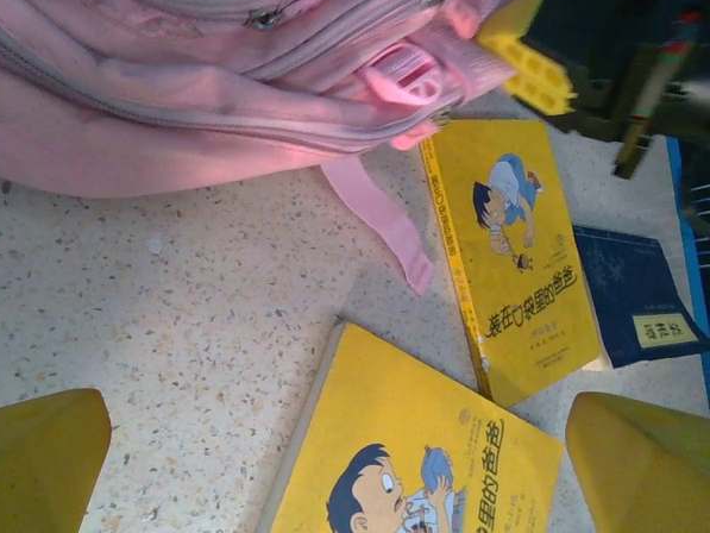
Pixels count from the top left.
[request] If the gripper pulled the yellow book sideways toward itself, which way would the yellow book slide, left or right, from the camera's view?
[reply] left
[request] If I draw an arrow from the gripper to the yellow book, does it point left or right?
[reply] right
